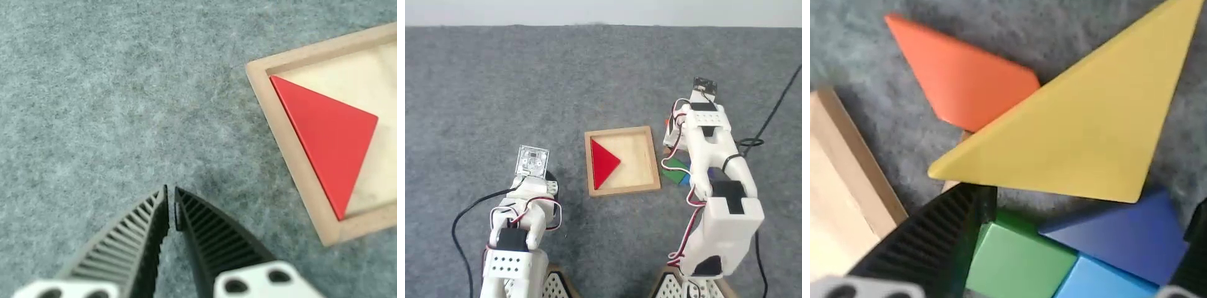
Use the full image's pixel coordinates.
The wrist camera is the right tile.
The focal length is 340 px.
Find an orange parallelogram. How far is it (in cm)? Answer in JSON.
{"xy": [962, 75], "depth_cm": 11.1}
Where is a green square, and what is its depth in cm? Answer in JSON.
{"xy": [1014, 263], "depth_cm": 13.7}
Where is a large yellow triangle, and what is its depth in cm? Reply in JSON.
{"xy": [1083, 131], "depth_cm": 11.3}
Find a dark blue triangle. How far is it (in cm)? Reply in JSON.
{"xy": [1122, 233], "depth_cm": 12.7}
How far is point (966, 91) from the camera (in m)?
0.113
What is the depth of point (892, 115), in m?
0.121
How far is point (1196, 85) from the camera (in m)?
0.107
